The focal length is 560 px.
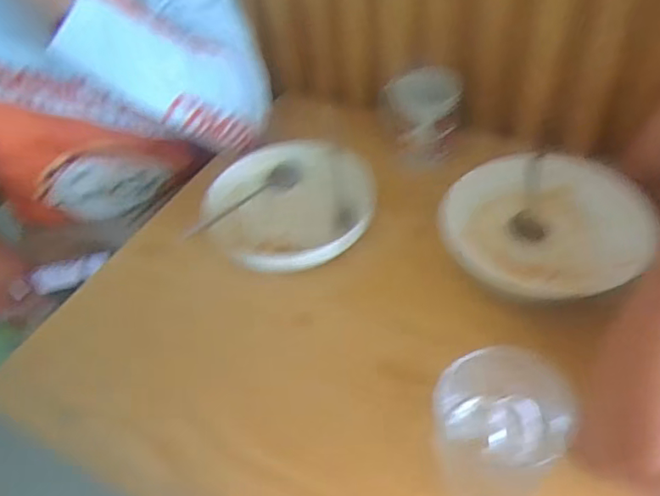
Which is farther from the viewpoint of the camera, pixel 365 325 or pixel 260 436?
pixel 365 325

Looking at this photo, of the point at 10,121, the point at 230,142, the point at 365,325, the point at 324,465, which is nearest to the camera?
the point at 324,465

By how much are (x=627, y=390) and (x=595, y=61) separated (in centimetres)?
39.7

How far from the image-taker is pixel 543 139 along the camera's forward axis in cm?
70.9

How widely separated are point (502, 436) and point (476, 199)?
0.253m

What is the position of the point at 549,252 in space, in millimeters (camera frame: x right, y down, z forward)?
(211, 4, 537)

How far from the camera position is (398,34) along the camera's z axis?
73.8 cm

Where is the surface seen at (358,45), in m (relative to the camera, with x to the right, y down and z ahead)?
(0.040, -0.283, 0.780)

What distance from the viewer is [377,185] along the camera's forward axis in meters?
0.688

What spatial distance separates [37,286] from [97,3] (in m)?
0.419

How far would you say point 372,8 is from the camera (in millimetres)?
734

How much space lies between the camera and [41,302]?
796 millimetres

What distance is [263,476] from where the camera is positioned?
489 mm

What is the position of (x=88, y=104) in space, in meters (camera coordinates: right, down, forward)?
(-0.346, -0.205, 0.800)

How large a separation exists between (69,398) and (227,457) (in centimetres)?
16.5

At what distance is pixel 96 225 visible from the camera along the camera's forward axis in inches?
34.58

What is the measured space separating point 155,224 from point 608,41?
0.572 meters

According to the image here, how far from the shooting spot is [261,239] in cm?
63.2

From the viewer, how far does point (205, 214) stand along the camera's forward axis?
2.130ft

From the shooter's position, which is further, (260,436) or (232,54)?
(232,54)

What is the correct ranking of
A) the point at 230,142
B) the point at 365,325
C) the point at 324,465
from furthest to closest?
1. the point at 230,142
2. the point at 365,325
3. the point at 324,465

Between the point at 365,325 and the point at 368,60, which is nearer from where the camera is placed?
the point at 365,325

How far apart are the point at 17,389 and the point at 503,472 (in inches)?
17.33
